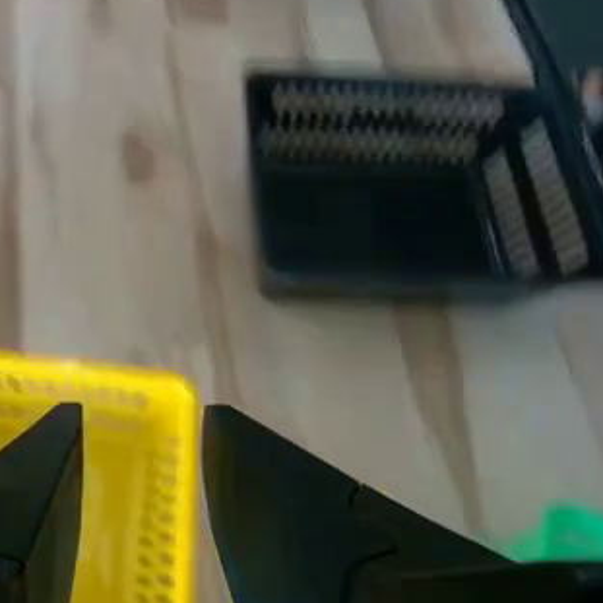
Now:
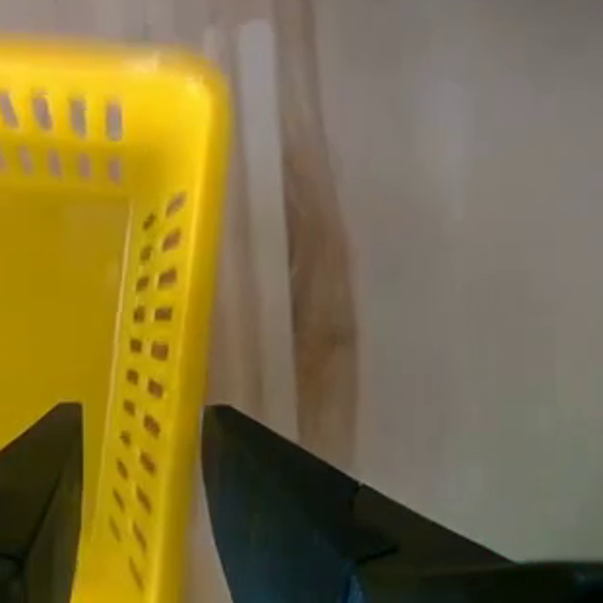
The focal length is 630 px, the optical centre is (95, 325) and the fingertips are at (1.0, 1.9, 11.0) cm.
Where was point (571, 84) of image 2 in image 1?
[364, 388]
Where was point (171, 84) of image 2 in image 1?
[166, 382]
